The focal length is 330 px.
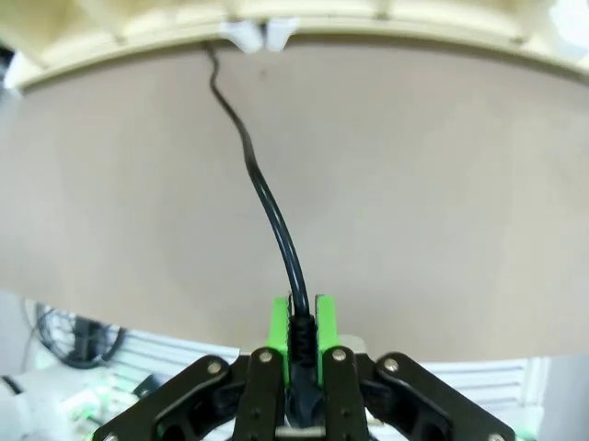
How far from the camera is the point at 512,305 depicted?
0.34 m

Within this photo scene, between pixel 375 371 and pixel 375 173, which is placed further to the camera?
pixel 375 173

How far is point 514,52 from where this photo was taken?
378 millimetres

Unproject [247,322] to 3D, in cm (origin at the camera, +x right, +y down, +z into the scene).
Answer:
(-5.6, 11.1, 37.9)

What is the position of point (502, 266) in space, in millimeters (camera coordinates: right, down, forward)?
(252, 47, 348)

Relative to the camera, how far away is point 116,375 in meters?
0.54

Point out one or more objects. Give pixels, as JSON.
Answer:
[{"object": "cable", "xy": [268, 202]}]

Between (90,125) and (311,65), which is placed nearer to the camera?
(311,65)

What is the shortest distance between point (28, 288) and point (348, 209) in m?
0.53

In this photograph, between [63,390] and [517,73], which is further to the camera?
[63,390]

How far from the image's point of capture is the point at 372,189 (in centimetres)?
38.2

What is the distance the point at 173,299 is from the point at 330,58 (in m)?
0.38

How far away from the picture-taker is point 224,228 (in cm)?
39.8

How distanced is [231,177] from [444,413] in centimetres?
36.9

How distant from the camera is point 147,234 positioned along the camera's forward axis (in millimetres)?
411

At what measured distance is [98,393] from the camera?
0.52 meters

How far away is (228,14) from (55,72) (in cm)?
35.8

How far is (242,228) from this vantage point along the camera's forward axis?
15.56 inches
